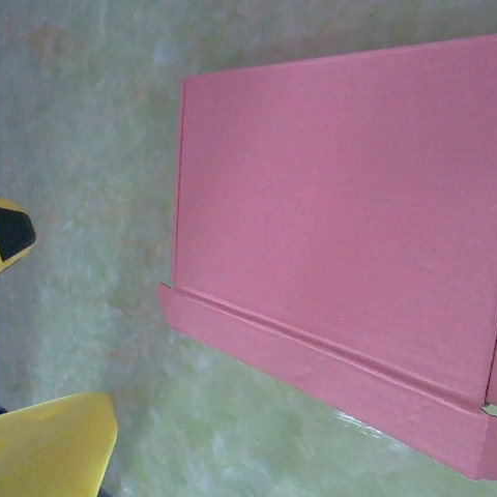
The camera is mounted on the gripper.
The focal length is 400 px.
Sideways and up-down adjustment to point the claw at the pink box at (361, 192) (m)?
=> You'd go 0.022 meters to the right and 0.022 meters up.
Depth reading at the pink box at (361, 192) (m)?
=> About 0.172 meters.
